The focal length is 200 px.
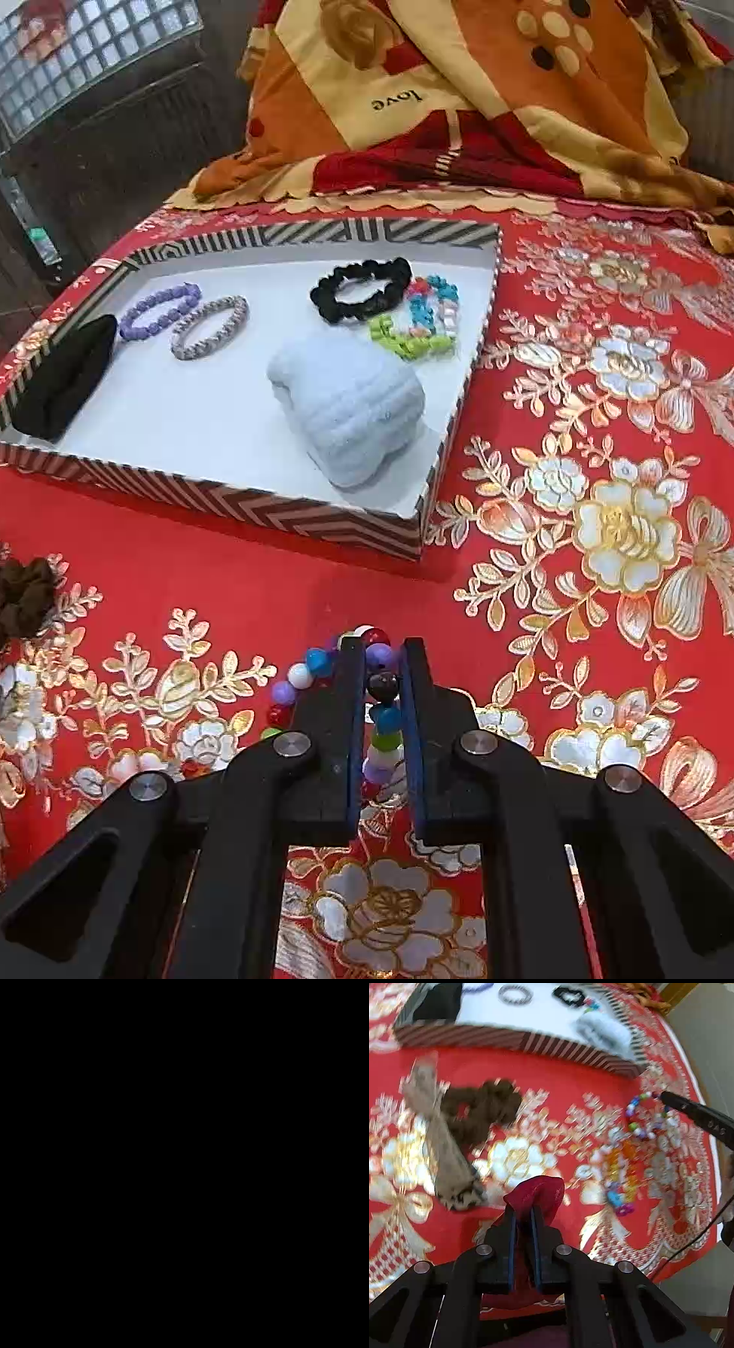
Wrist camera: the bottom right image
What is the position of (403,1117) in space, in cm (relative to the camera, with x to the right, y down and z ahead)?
(-13.9, -4.7, 14.8)

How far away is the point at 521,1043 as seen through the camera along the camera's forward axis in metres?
0.193

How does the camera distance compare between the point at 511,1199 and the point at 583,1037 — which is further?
the point at 583,1037

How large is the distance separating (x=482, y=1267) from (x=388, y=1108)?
0.181 meters

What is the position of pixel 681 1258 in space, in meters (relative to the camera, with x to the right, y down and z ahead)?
(0.219, 0.148, 0.251)

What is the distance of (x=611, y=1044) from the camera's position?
0.240 m

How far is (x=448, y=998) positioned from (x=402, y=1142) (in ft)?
0.596

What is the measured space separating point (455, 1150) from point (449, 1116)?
0.114 ft

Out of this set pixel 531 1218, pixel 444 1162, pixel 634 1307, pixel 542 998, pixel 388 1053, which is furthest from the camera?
pixel 542 998

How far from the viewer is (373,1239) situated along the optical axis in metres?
0.117

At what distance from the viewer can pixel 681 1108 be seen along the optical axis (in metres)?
0.201

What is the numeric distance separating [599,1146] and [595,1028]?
17.1 cm

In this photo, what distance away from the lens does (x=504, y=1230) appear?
0.084 m

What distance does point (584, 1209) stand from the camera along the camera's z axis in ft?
0.655

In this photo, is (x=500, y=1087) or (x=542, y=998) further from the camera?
(x=542, y=998)

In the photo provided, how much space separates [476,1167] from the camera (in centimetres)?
16.8

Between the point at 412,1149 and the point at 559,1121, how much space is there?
0.487ft

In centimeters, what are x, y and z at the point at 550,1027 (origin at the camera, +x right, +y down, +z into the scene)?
(0.5, -19.3, 23.4)

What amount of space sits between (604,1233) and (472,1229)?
0.136 metres

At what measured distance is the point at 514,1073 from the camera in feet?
0.656

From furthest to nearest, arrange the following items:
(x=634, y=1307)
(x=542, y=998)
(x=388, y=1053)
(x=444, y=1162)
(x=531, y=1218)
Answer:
(x=542, y=998), (x=388, y=1053), (x=444, y=1162), (x=531, y=1218), (x=634, y=1307)

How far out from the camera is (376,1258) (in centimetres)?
11.5

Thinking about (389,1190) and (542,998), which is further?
(542,998)
